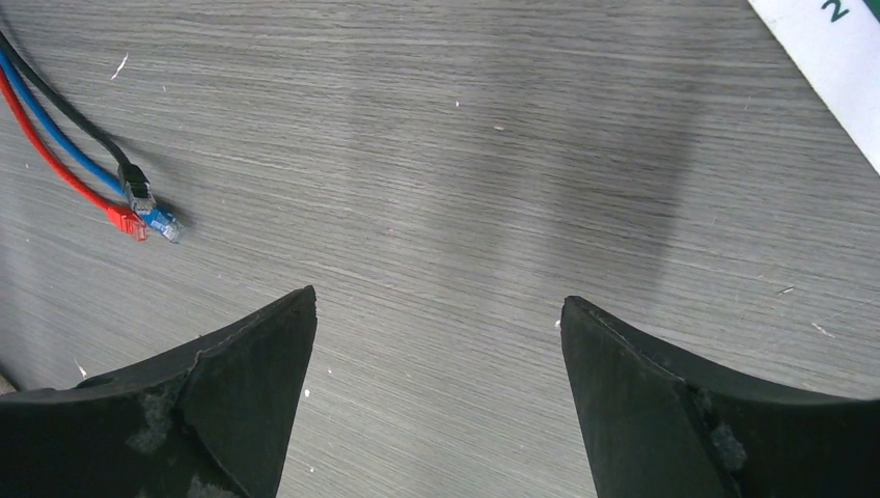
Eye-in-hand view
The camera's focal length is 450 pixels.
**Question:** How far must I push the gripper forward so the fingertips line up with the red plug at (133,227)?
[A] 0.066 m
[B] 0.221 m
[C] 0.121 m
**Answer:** C

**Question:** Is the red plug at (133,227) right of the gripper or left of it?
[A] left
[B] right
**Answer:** A

